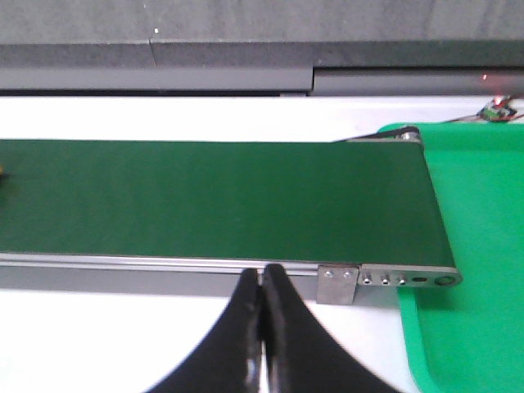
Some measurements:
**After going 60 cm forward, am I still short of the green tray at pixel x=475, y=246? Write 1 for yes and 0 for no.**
0

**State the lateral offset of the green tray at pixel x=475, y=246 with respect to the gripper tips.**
8.4 in to the right

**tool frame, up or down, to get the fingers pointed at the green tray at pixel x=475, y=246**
down

